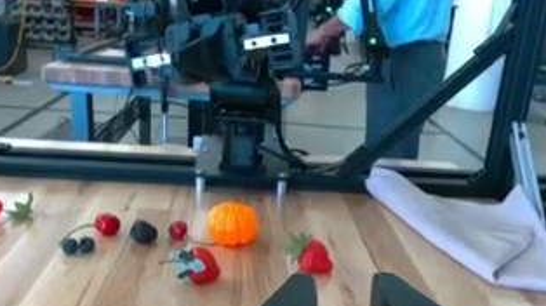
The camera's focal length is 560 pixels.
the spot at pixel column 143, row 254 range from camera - 540 millimetres
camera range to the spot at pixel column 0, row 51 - 4211 millimetres
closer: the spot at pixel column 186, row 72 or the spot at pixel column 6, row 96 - the spot at pixel column 186, row 72
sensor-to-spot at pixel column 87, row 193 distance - 694 millimetres
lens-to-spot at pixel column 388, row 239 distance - 614 millimetres
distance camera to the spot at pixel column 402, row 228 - 646 millimetres
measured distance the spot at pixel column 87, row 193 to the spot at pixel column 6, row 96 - 3880 millimetres
